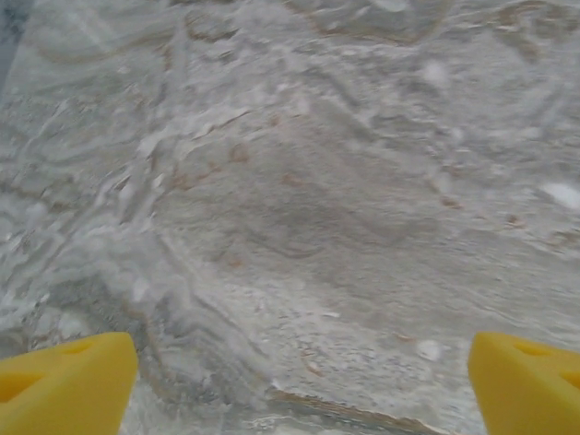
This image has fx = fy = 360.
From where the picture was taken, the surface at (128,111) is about 0.28 m away.
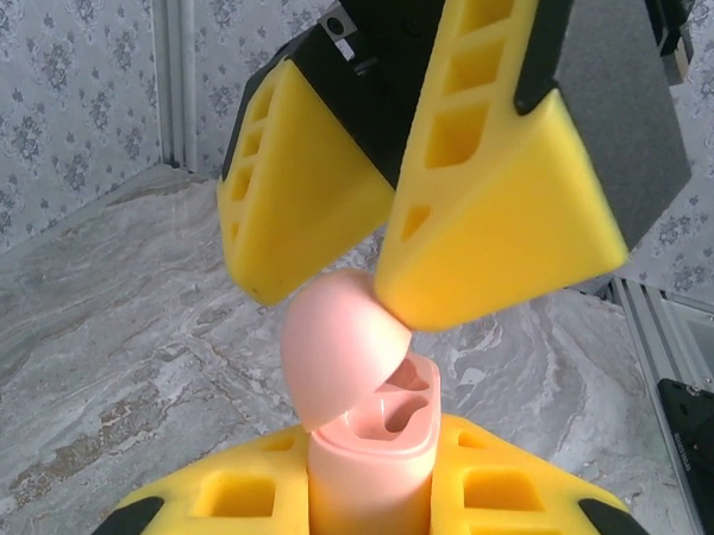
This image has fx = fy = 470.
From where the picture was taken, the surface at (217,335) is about 0.47 m away.
